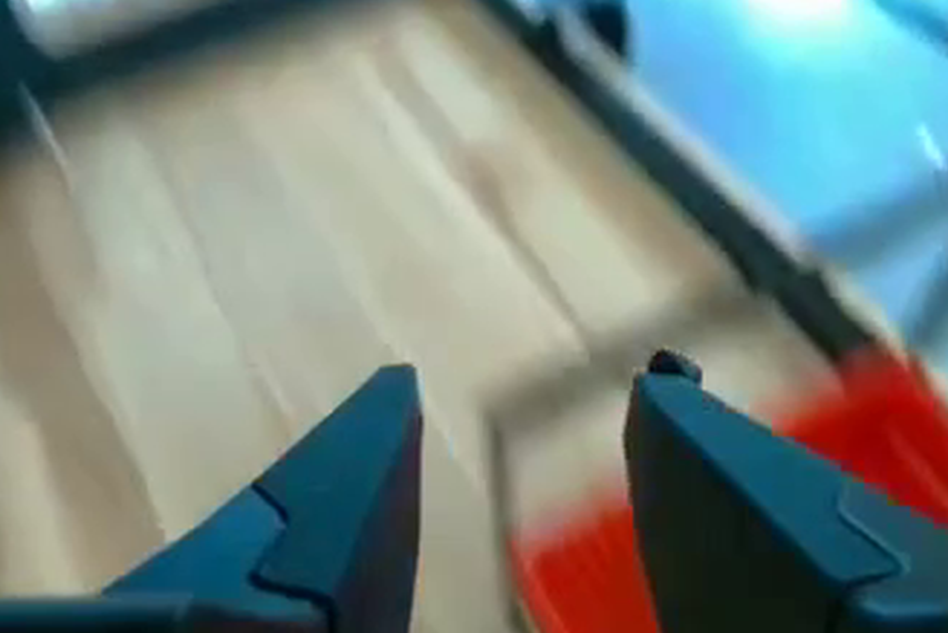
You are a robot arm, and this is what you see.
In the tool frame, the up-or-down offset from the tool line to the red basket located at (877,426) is 5.6 in down.
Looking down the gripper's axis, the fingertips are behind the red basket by 9.0 in.
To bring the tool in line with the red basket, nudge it right.
